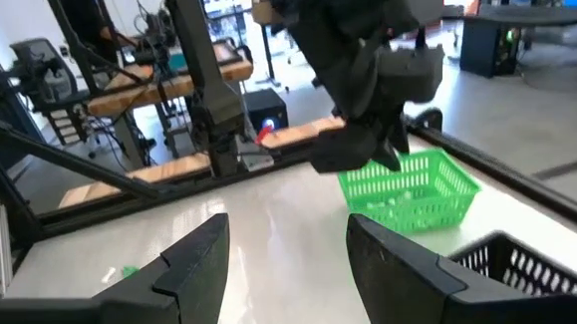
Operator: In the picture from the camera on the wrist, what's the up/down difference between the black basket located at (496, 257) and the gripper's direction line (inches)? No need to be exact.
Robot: Down 5 in
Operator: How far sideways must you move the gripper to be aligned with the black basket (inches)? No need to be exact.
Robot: Right 8 in
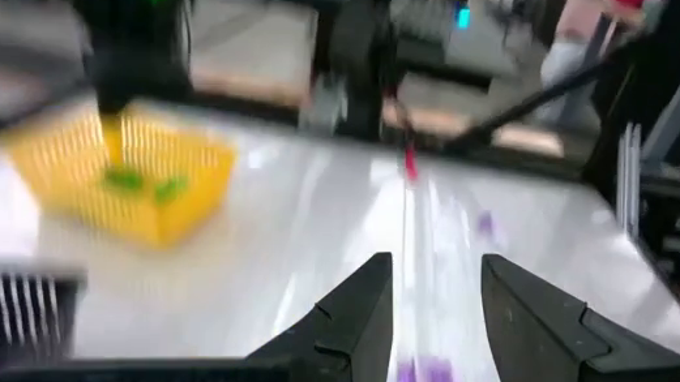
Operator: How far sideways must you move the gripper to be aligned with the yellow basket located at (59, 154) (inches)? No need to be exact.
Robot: Left 12 in
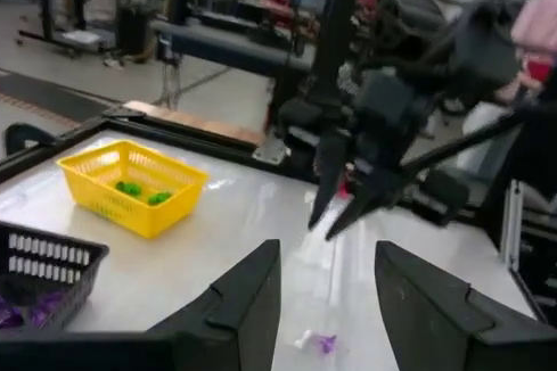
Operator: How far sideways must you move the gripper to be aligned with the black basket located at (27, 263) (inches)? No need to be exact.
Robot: Left 10 in
